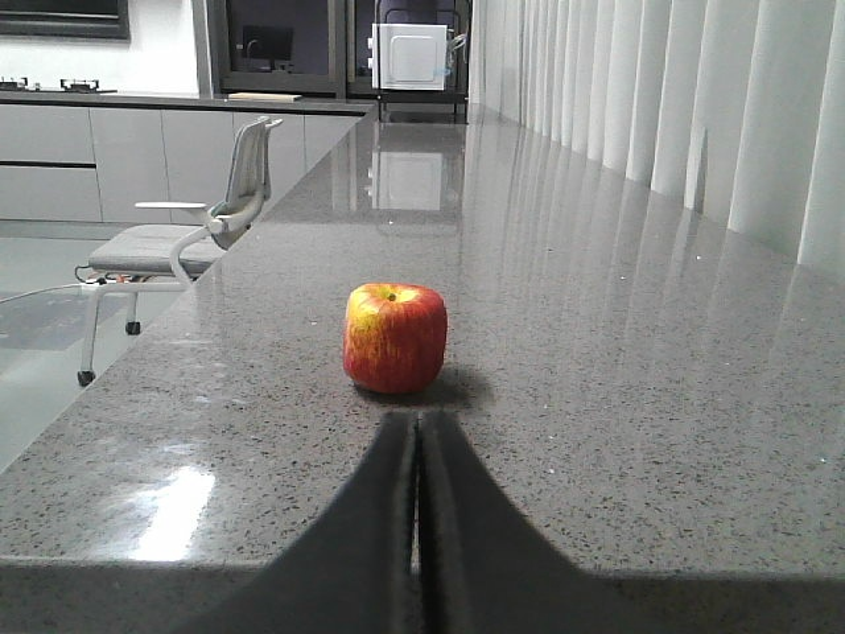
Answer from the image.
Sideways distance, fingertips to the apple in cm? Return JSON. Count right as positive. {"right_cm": -1.4}
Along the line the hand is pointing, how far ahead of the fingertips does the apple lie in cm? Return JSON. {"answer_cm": 26.0}
